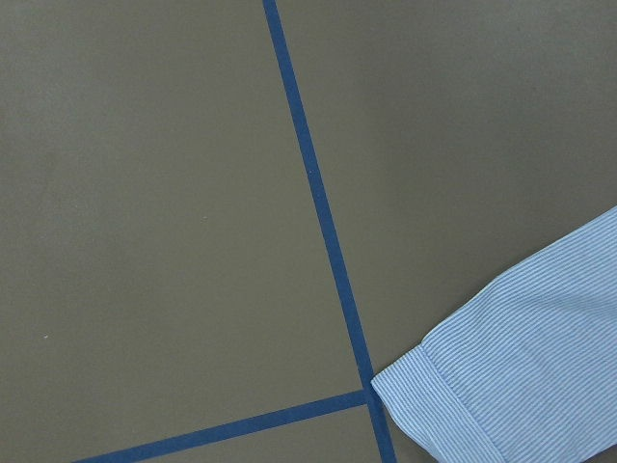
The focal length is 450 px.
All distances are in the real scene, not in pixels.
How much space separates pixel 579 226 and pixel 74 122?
1.266 ft

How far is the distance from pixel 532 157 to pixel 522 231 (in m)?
0.056

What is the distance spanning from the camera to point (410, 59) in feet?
1.132

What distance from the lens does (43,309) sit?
0.327 meters

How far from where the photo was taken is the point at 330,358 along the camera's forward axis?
0.313 metres

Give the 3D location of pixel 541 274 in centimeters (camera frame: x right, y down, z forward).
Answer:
(16.1, 2.8, 31.0)

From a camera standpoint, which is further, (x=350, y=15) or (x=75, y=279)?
(x=350, y=15)

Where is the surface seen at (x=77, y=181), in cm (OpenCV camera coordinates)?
(-17.6, -4.0, 34.2)

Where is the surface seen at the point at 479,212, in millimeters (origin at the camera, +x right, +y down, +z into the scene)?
(123, -15, 324)

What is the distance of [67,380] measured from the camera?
31.9 centimetres

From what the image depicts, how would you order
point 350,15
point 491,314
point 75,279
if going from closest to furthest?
point 491,314
point 75,279
point 350,15

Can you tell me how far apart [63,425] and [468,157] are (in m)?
0.348

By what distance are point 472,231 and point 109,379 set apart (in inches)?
11.01

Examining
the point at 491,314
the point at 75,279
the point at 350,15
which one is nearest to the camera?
the point at 491,314

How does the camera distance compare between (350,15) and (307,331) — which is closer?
(307,331)

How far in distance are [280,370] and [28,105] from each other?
0.934ft

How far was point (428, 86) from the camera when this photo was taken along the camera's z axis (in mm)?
341

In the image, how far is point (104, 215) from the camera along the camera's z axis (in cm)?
33.6

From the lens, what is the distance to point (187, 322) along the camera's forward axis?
32.1 centimetres

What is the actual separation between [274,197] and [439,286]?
0.444 ft

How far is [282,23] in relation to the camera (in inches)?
13.96

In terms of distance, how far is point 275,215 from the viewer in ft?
1.084
